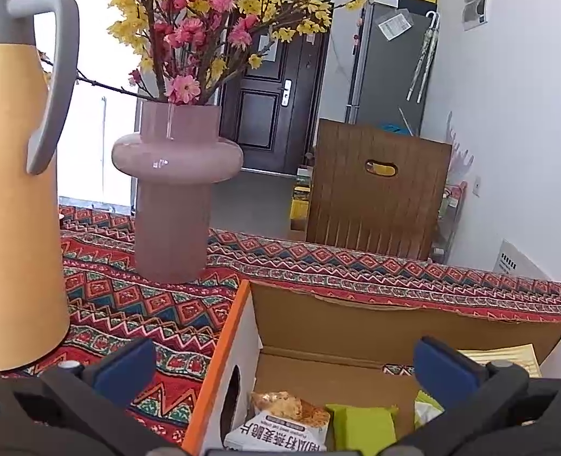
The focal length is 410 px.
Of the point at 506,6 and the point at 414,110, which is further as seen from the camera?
the point at 414,110

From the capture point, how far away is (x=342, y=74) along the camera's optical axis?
4.190 m

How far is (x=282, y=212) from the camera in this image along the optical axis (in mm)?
3398

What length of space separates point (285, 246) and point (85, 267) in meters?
0.290

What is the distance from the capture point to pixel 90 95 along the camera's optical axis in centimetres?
244.0

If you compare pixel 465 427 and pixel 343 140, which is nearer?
pixel 465 427

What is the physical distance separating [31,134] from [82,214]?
1.338 feet

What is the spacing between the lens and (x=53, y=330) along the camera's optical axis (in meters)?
0.293

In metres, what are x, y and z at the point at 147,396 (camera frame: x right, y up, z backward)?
(-0.099, -0.124, -0.271)

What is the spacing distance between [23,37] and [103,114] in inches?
101.55

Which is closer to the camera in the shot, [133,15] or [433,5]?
[133,15]

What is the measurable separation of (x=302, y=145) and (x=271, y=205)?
136.3 cm

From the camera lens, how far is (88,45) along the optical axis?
2356 mm

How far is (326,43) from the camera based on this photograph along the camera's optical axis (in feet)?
14.210

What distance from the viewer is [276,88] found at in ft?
14.841

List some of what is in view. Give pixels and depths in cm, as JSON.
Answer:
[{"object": "orange-rimmed cardboard box", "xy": [232, 329], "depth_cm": 25.6}, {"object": "green packet", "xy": [365, 426], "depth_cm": 24.5}, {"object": "white oat-crisp packet", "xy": [281, 432], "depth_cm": 21.9}]

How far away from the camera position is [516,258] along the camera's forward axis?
1.327 meters

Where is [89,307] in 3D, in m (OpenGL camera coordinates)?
(-0.192, -0.078, -0.369)
